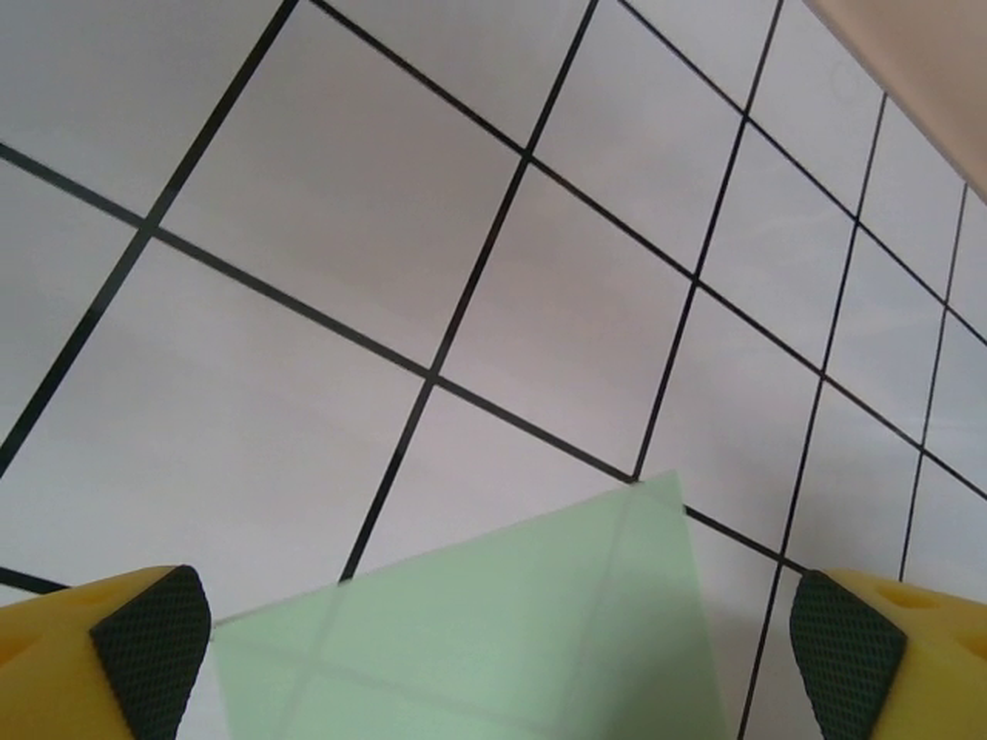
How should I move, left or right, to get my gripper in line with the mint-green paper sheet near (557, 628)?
right
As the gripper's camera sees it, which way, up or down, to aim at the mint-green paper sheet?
down
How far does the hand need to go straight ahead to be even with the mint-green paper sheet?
approx. 0.096 m
